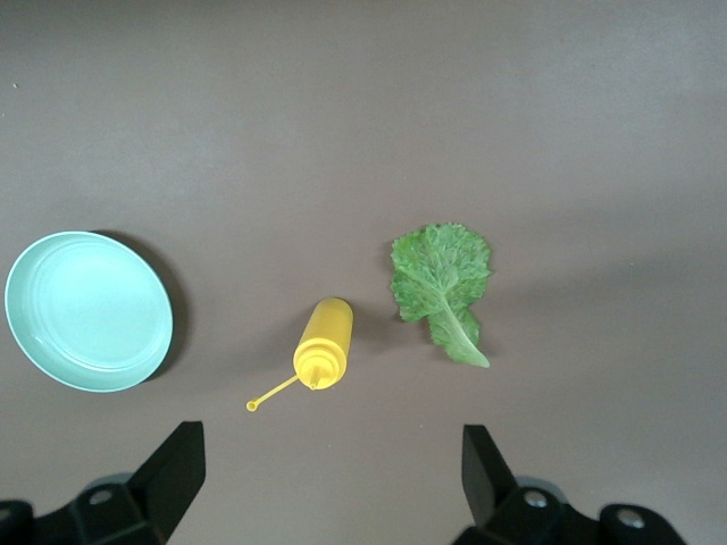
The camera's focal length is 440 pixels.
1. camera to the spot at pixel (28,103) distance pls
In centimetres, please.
48.5 centimetres
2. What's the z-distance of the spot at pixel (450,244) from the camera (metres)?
0.491 metres
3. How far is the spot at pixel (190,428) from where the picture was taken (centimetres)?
14.1 centimetres
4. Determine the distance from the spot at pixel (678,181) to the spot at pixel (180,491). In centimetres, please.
55.0 centimetres
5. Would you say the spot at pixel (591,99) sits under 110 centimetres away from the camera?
yep
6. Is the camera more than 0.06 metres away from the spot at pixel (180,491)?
yep
